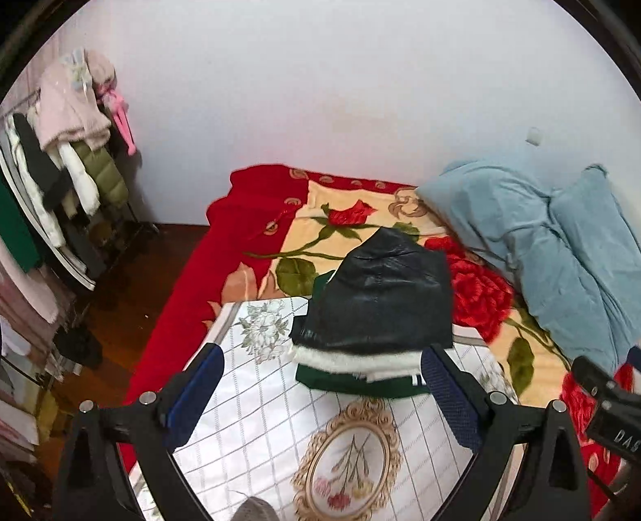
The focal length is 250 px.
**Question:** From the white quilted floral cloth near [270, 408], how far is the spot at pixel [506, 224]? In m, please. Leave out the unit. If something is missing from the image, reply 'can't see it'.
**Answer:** 0.955

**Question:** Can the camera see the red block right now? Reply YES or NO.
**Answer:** NO

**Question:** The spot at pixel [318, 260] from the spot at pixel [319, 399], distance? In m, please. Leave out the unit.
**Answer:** 0.481

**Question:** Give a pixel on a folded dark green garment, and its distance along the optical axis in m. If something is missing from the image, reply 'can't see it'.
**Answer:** [352, 382], 0.583m

